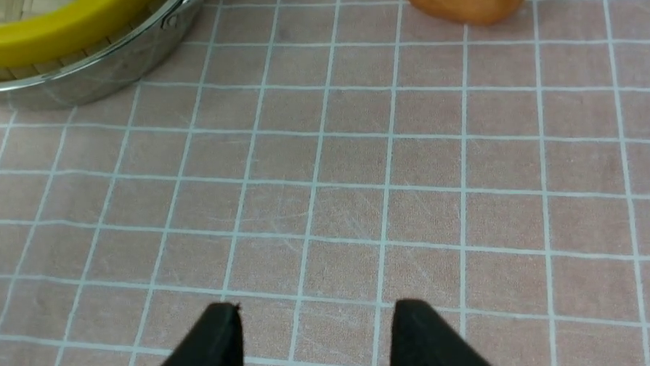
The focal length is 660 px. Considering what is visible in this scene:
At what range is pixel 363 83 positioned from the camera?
0.477 metres

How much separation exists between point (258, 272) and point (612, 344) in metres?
0.206

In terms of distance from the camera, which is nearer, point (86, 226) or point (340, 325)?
point (340, 325)

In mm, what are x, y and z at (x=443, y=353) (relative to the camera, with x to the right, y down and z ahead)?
(17, 24, 95)

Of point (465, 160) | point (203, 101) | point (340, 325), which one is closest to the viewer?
point (340, 325)

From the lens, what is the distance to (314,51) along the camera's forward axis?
49.8cm

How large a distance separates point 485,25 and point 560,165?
0.115 m

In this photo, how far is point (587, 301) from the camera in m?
0.383

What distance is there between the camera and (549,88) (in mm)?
455

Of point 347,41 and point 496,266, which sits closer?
point 496,266

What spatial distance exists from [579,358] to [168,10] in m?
0.330

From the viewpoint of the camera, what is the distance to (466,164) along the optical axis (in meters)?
0.435

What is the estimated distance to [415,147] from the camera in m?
0.446

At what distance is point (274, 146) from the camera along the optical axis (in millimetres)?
461

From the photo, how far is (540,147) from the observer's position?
0.434 metres

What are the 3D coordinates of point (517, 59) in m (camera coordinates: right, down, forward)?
(0.134, -0.087, 0.470)

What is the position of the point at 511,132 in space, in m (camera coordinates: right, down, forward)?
(0.123, -0.033, 0.443)

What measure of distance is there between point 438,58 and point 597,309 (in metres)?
0.202

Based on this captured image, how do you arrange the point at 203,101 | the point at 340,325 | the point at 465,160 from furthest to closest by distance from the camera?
the point at 203,101 > the point at 465,160 > the point at 340,325

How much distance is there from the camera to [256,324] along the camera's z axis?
0.399m

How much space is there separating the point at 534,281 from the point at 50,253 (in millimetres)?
312

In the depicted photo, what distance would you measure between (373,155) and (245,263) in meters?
0.112

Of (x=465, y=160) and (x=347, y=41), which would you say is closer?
(x=465, y=160)
